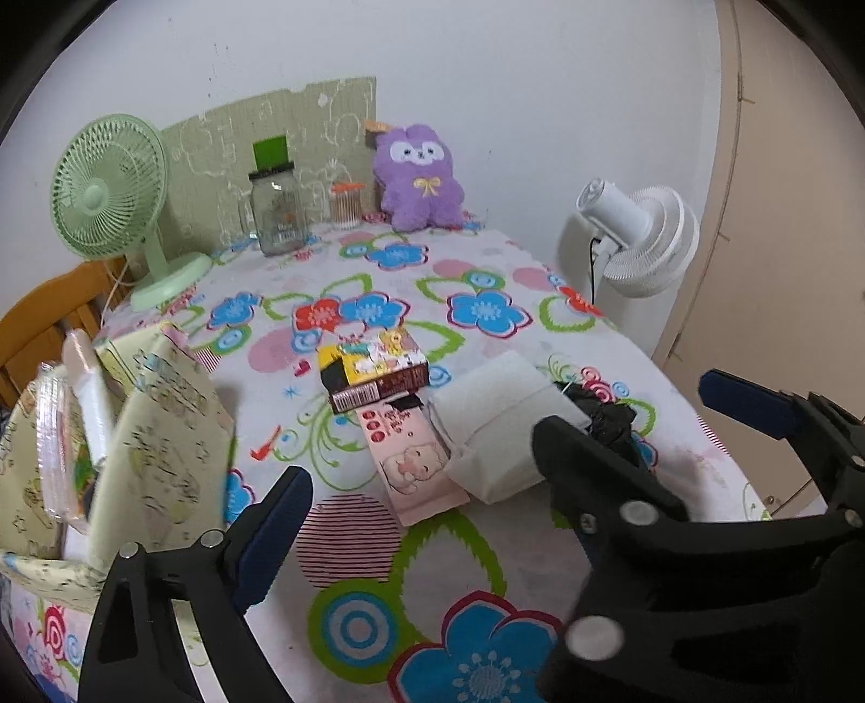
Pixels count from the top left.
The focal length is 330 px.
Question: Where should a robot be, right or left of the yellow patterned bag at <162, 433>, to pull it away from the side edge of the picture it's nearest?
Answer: right

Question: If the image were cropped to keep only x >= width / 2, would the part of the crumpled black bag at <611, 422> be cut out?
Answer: no

